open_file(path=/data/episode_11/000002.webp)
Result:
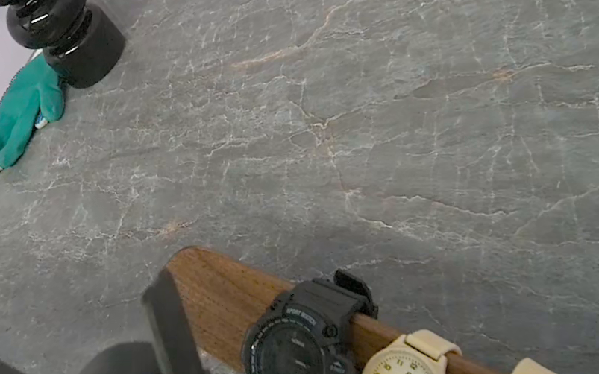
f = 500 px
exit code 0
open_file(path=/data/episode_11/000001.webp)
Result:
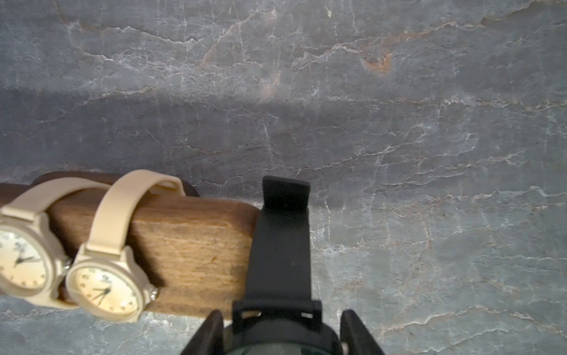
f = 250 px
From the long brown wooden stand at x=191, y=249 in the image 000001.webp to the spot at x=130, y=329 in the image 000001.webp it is 152 mm.
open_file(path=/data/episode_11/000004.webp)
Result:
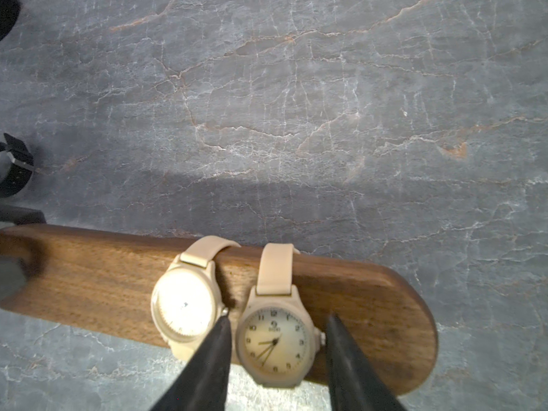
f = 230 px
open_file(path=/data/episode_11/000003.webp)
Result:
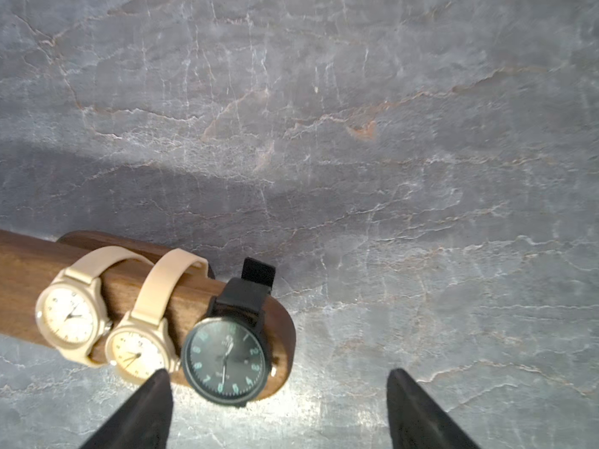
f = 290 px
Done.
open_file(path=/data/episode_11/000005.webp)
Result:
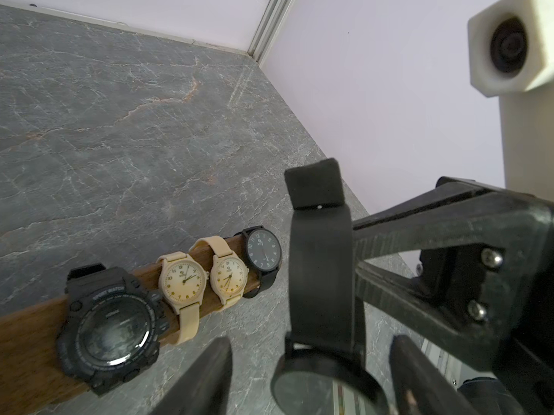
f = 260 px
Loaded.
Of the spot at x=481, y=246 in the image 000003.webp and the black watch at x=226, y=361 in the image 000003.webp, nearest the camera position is the black watch at x=226, y=361 in the image 000003.webp.
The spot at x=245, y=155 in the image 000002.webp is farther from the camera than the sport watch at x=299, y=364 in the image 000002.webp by 206 mm.
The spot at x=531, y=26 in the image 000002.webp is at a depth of 385 mm.
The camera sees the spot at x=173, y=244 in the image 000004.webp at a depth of 119 mm.
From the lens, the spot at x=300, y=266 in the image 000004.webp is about 96 mm away.
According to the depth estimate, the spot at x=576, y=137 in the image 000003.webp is 214 mm from the camera.
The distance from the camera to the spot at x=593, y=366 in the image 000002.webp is 270 mm.
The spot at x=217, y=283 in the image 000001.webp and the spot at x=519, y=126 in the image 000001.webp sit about 208 mm from each other.
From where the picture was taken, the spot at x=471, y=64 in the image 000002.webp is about 387 mm away.
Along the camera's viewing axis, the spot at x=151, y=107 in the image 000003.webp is 223 mm out.
